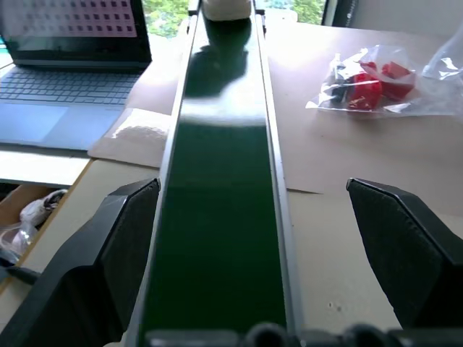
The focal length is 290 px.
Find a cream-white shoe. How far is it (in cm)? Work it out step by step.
Location: (218, 10)
Endpoints: (203, 10), (250, 10)
Apparent span = 250 - 203 = 47 px
Physical span ≈ 6.2 cm
Distance from the camera = focal length * physical span / apparent span = 290 * 6.2 / 47 = 38.3 cm
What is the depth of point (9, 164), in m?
0.396
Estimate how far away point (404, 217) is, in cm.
7.2
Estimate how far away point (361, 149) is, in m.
0.315
